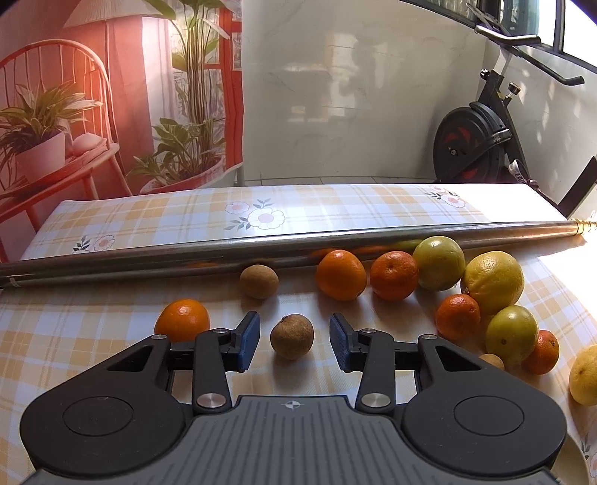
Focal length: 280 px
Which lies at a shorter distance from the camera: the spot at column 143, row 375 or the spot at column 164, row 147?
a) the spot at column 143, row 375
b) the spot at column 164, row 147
a) the spot at column 143, row 375

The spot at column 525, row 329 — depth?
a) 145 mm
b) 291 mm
a) 145 mm

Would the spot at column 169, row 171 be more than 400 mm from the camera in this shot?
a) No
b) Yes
b) Yes

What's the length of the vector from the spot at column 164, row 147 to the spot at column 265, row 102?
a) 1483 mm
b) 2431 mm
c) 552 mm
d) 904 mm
c) 552 mm

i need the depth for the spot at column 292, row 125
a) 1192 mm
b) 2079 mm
a) 1192 mm

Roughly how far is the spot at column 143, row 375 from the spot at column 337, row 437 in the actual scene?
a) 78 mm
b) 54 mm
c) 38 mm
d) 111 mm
b) 54 mm

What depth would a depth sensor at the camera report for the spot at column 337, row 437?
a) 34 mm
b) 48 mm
b) 48 mm

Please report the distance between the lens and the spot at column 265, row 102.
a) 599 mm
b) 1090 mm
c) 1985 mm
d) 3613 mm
b) 1090 mm

